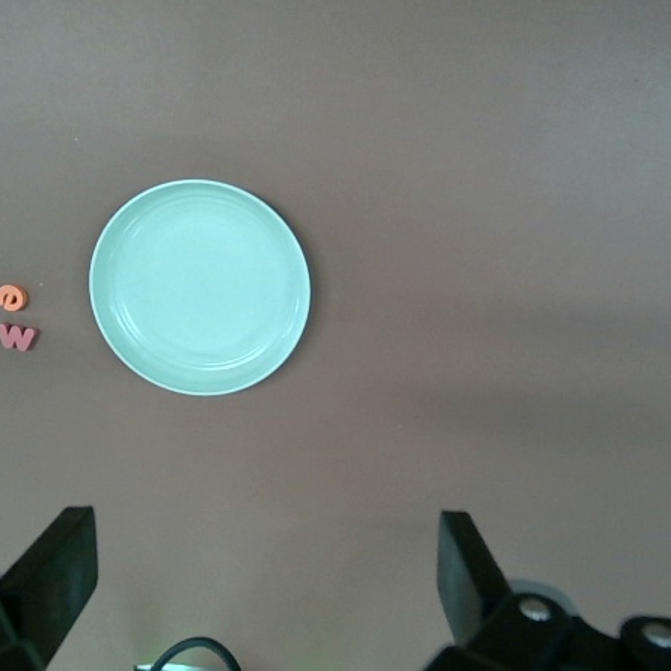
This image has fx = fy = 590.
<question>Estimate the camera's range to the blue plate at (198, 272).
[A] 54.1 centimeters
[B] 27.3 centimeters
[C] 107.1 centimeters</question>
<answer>[A] 54.1 centimeters</answer>
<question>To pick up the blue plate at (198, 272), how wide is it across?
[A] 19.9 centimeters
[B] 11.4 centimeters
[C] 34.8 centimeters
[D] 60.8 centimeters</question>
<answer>[A] 19.9 centimeters</answer>
